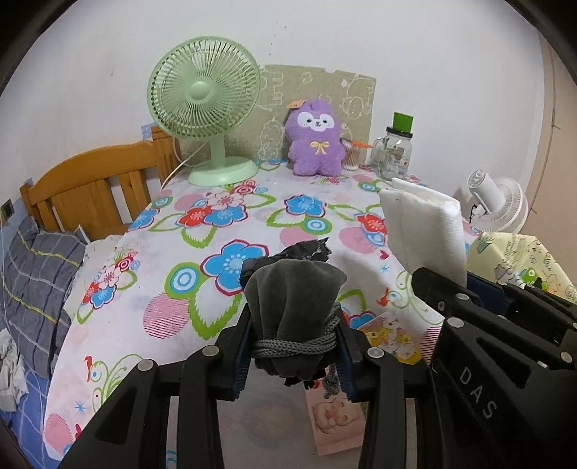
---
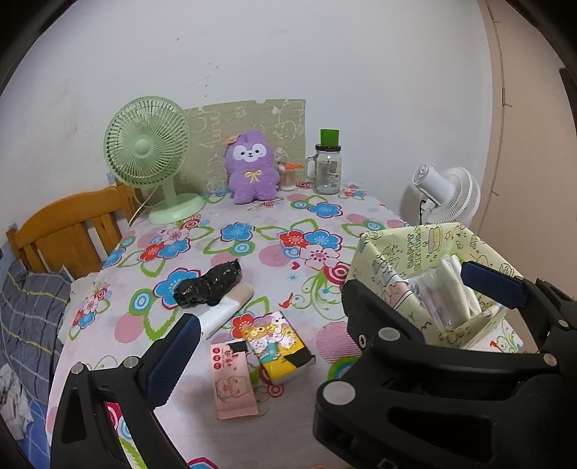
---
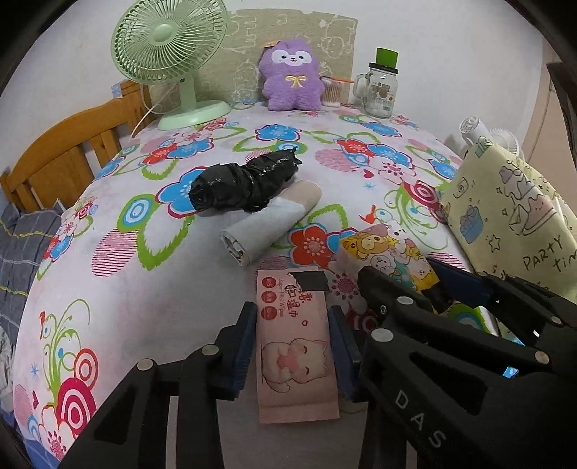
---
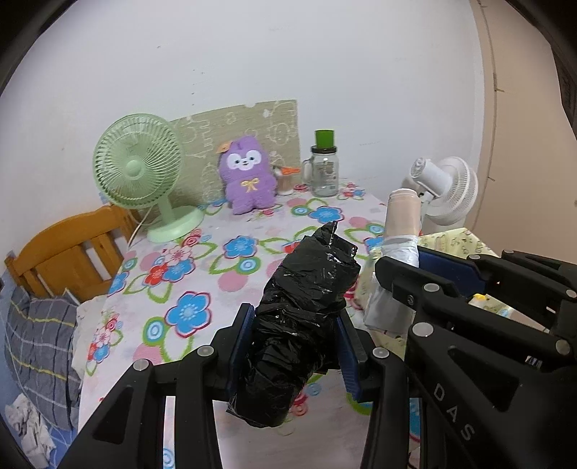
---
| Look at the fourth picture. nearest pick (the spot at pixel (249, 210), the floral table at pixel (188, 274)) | The floral table at pixel (188, 274). |
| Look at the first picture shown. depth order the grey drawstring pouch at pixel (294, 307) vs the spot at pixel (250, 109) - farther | The spot at pixel (250, 109). |
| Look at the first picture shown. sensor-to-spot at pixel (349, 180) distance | 19.6 inches. |
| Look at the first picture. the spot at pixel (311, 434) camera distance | 4.9 inches. |
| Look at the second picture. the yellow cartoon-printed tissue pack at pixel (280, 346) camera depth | 8.3 inches. |
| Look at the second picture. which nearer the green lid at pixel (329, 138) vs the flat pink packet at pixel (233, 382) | The flat pink packet. |
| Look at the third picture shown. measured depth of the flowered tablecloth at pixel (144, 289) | 5.2 inches. |
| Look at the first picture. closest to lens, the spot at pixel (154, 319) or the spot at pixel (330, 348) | The spot at pixel (330, 348). |
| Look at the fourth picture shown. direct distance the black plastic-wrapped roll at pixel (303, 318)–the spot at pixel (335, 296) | 0.7 inches. |
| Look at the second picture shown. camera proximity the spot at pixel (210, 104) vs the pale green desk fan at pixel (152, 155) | The pale green desk fan at pixel (152, 155). |
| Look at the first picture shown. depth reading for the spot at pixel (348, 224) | 13.4 inches. |
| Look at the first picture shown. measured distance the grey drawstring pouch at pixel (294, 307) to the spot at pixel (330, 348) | 1.0 inches. |
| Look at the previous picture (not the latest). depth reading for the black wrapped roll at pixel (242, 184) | 6.4 inches. |
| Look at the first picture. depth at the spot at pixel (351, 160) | 21.4 inches. |
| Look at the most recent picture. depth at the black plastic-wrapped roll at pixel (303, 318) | 3.7 inches. |
